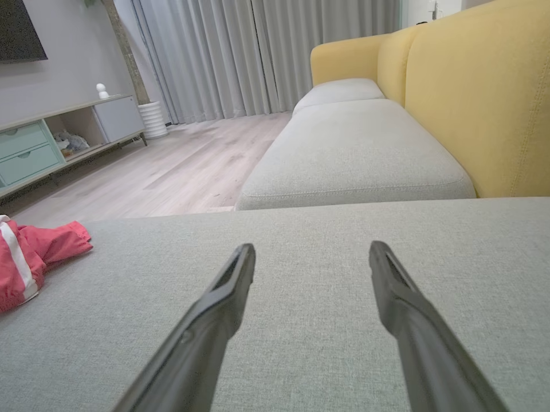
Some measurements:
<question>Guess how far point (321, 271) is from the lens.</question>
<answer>315 mm.</answer>
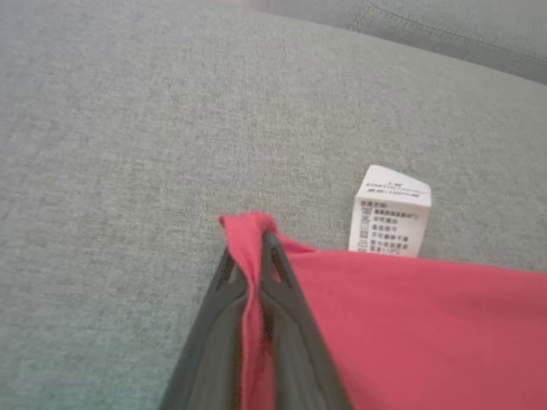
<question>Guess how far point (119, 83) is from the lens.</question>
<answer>144 mm.</answer>
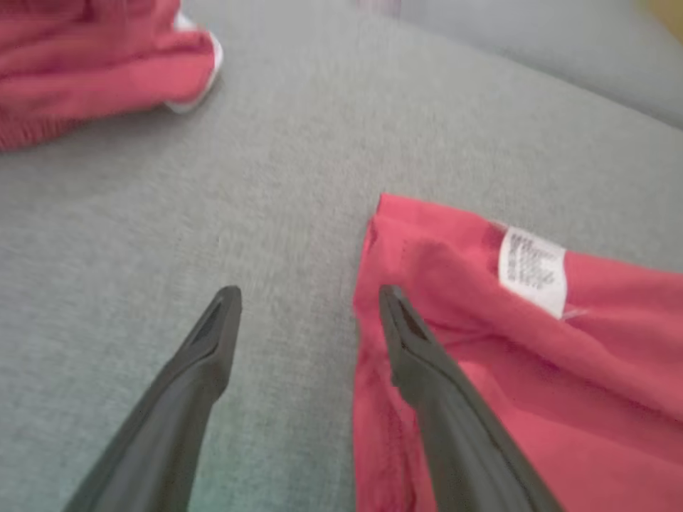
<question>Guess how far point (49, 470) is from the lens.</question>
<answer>88 mm.</answer>
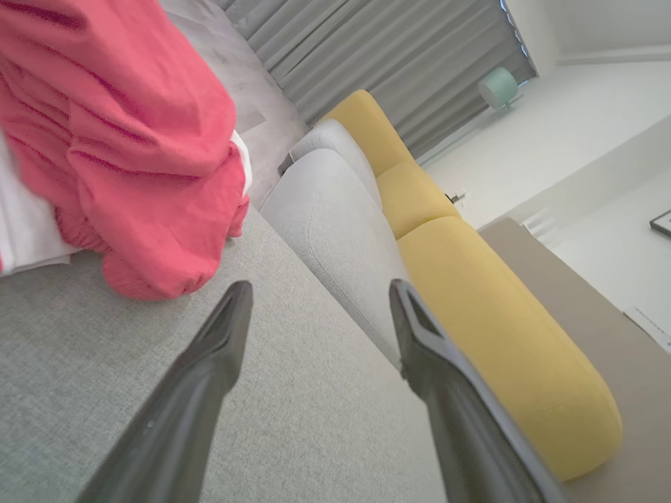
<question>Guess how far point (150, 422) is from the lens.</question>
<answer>58 mm.</answer>
